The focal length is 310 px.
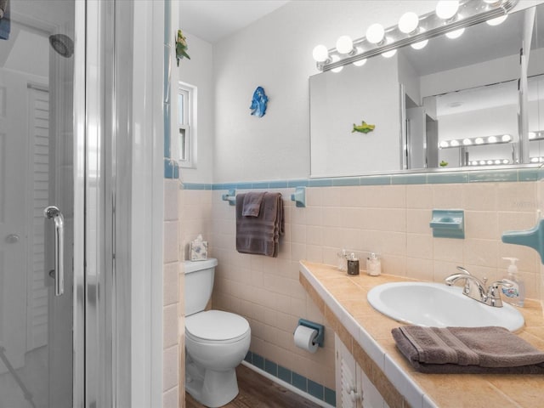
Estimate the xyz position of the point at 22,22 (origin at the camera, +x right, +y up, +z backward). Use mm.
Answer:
(-543, 395, -668)

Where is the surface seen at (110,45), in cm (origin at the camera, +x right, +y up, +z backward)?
(-34, 34, -65)

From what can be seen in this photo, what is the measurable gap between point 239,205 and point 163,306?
141 centimetres

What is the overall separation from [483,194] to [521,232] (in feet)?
1.35

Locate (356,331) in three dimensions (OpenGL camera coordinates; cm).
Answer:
(25, -37, -89)

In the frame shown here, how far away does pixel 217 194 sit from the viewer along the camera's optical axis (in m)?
2.42

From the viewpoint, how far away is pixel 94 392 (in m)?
0.64

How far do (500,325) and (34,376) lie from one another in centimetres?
122

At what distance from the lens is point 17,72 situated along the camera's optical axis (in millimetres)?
655

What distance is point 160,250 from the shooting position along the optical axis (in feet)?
2.24

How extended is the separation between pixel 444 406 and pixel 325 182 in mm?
1318

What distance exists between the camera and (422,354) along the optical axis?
629mm

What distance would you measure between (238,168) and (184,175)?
1.41 ft

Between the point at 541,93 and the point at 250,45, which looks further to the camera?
the point at 250,45

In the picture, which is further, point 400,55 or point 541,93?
point 400,55

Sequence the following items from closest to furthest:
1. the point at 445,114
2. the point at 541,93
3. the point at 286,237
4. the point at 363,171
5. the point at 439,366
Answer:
1. the point at 439,366
2. the point at 541,93
3. the point at 445,114
4. the point at 363,171
5. the point at 286,237

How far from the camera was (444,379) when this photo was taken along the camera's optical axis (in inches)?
24.1

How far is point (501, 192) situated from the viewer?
3.96 ft

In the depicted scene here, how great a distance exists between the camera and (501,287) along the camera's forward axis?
1117mm

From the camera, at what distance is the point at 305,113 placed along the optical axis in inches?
74.0

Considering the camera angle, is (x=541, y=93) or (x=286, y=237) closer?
(x=541, y=93)

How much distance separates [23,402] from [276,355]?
153cm

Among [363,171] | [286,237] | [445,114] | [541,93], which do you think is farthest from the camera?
[286,237]
